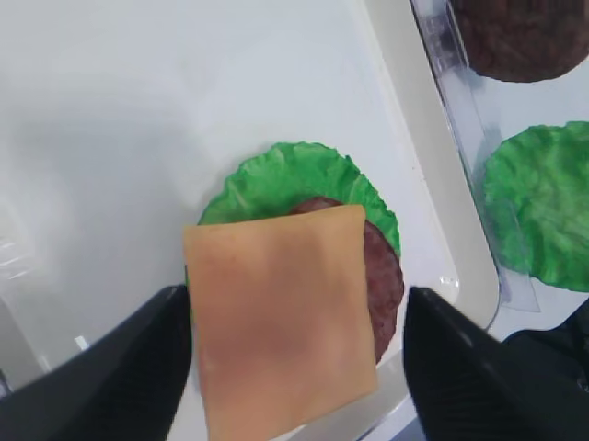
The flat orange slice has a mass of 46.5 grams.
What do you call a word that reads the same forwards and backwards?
A palindrome

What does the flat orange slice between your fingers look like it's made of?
Possibly felt or foam

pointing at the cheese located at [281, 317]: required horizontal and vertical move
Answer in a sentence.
To line the gripper up with the cheese located at [281, 317], it should move 0.006 m left and 0.029 m down.

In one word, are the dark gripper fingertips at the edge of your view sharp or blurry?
Blurry

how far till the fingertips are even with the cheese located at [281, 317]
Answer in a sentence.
Along where the gripper points, the separation between its tips and the cheese located at [281, 317] is 0.035 m.

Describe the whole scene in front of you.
A flat orange slice lies over a dark brown round piece and a ruffled green piece on a pale surface, like pretend sandwich fillings. Another brown piece and another green piece are off to the right, past a pale raised edge. Two dark, blurry gripper fingers reach in on either side of the orange slice.

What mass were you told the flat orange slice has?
The flat orange slice has a mass of 46.5 grams.

